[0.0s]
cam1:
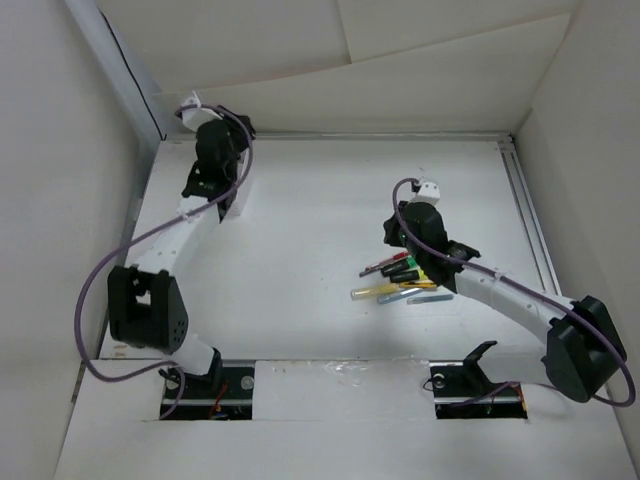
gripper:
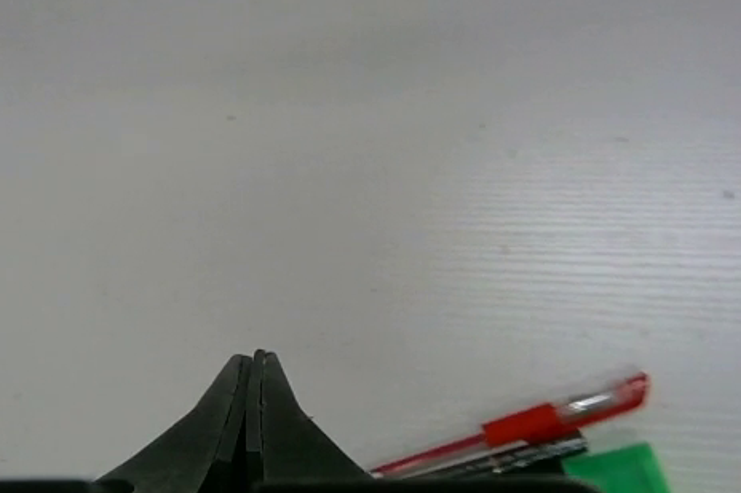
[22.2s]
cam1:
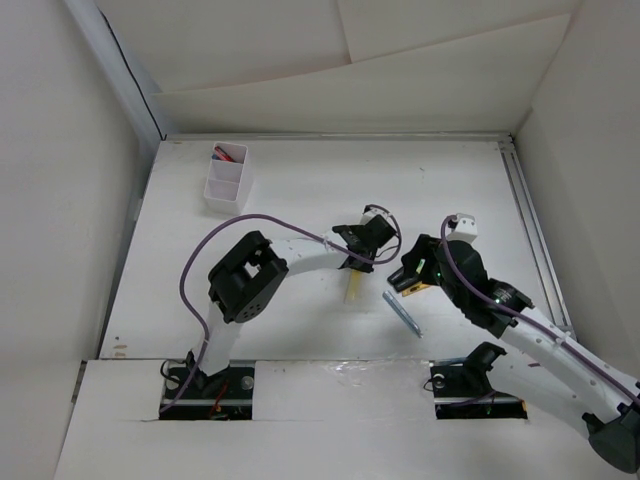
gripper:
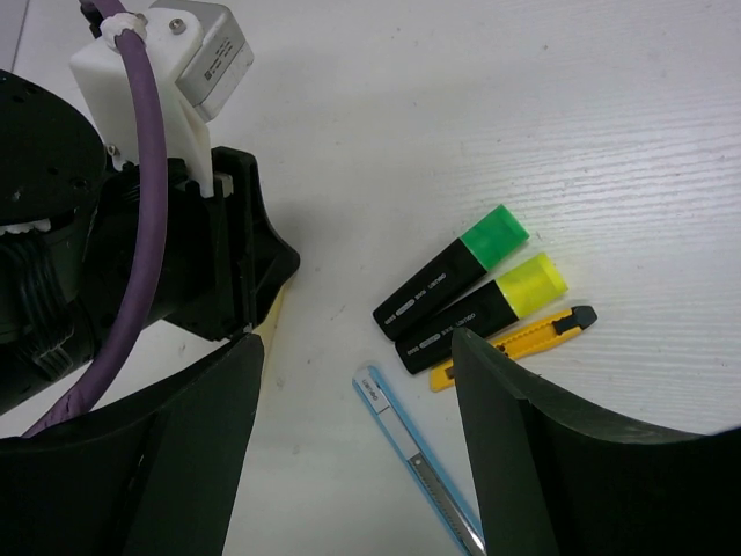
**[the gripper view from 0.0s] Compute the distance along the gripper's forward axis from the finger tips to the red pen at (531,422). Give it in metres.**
About 0.038 m, forward only.

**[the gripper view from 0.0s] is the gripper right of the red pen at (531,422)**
No

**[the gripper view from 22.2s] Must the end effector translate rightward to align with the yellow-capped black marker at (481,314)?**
Yes

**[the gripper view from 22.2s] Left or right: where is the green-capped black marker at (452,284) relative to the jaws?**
Right, as far as I can tell.

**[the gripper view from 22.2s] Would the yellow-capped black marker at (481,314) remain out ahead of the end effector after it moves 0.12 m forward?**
No

